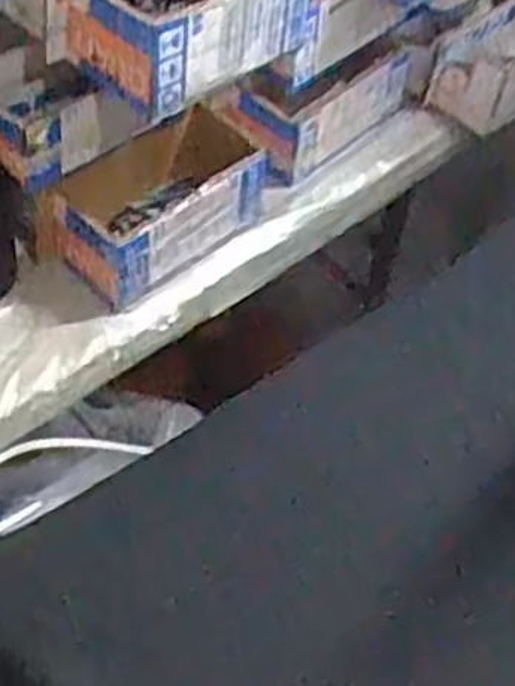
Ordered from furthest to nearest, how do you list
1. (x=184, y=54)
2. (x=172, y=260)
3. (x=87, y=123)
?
1. (x=172, y=260)
2. (x=87, y=123)
3. (x=184, y=54)

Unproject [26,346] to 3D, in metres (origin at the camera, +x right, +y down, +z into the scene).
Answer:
(-0.176, 0.003, 0.759)

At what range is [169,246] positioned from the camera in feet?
2.547

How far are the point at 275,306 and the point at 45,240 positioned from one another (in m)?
0.400

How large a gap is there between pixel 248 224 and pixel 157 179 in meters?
0.087

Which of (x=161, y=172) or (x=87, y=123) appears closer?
(x=87, y=123)

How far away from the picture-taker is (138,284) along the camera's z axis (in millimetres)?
771

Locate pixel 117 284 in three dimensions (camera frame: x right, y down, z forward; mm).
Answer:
(-107, -45, 760)

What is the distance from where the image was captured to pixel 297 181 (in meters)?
0.882

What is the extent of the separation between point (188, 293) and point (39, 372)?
13.8 cm

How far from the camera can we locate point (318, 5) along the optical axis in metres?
0.788

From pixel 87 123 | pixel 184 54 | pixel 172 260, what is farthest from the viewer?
pixel 172 260

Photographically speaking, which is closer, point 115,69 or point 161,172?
point 115,69

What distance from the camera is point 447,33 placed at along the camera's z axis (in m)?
0.919

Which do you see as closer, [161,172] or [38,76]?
[38,76]

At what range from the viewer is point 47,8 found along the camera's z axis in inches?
26.06

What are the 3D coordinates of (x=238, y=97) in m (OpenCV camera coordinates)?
(-0.016, -0.205, 0.821)

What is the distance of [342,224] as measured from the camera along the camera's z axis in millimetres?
900

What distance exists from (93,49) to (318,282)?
1.718 ft

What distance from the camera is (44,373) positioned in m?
0.748

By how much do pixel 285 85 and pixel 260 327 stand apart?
370mm

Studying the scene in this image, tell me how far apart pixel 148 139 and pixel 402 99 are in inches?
10.54

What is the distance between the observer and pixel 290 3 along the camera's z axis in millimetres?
694
